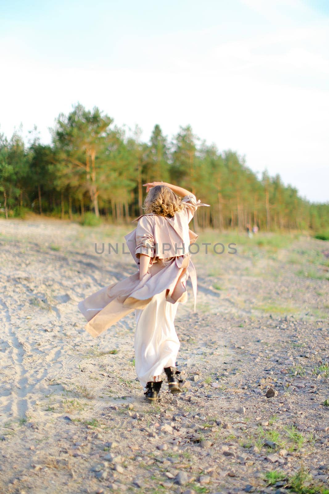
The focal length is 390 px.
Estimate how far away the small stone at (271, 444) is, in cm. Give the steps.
Edge pixels: (263, 442), (277, 446)
Actual size ~ 11.8 cm
Size in pixels = sqrt((277 - 263)**2 + (446 - 442)**2) = 15 px
Depth = focal length * actual size / size in pixels = 390 * 11.8 / 15 = 306.8 cm
